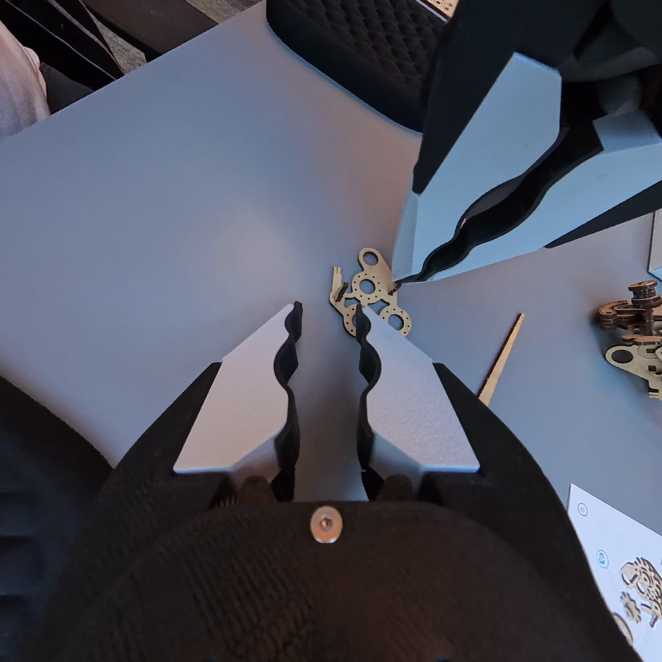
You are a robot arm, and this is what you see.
Which is farther out, point (401,318) or point (503,213)? Return JSON.
=> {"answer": "point (401,318)"}
Find the depth of point (107,414). (Unit: mm) Return JSON.
=> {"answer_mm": 122}
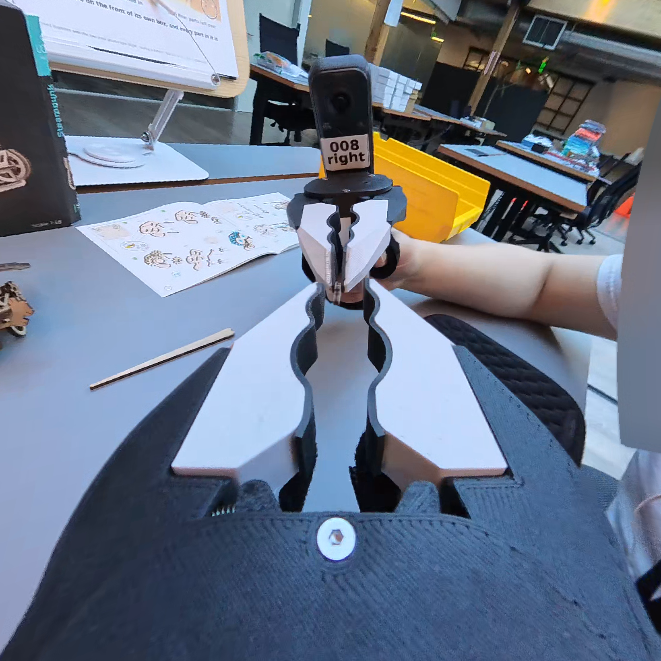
Which is farther out, the desk located at (64,429) or point (212,134)? Return JSON.
=> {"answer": "point (212,134)"}
Find the depth of point (419,355). (Unit: mm) Return JSON.
=> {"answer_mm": 91}
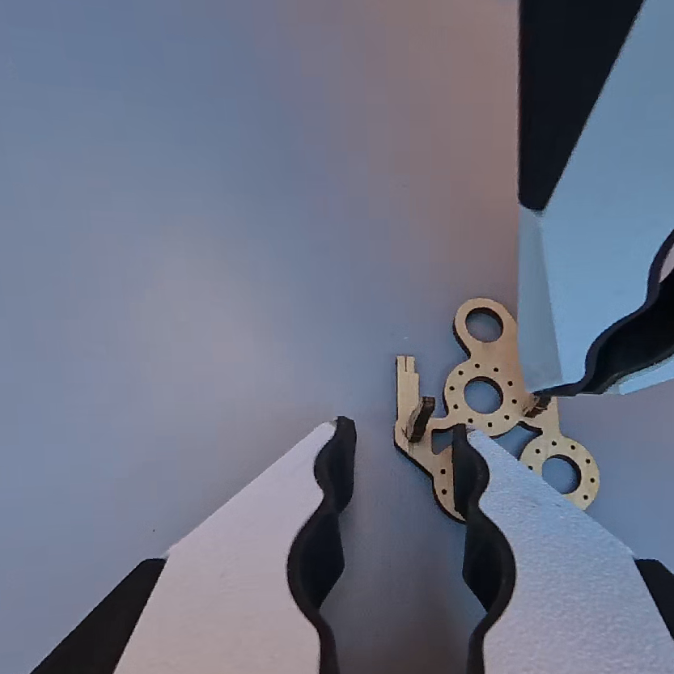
Which is farther out, point (509,654) or point (131,395)? Return JSON.
=> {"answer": "point (131,395)"}
Find the depth of the slotted wooden strip located at (406,396). (Unit: mm) Return JSON.
=> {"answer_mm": 158}
